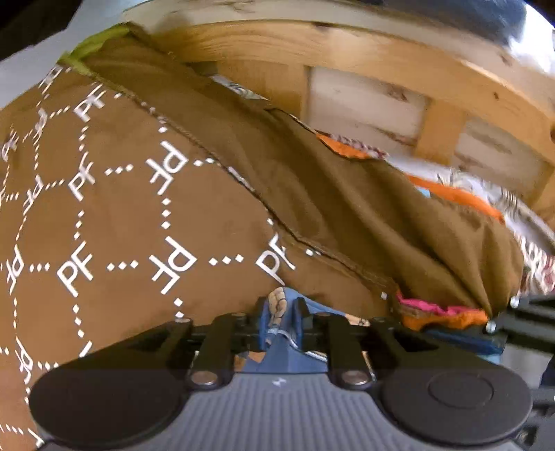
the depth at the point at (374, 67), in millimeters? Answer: Roughly 206mm from the viewpoint.
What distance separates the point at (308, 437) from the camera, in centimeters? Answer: Close to 4.1cm.
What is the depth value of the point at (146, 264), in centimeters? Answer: It's about 15.1cm away.
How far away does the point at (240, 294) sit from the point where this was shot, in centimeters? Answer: Roughly 16.3cm from the viewpoint.
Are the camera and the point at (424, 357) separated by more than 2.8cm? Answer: Yes.
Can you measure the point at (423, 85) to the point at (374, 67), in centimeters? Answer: They're about 5.3cm apart.
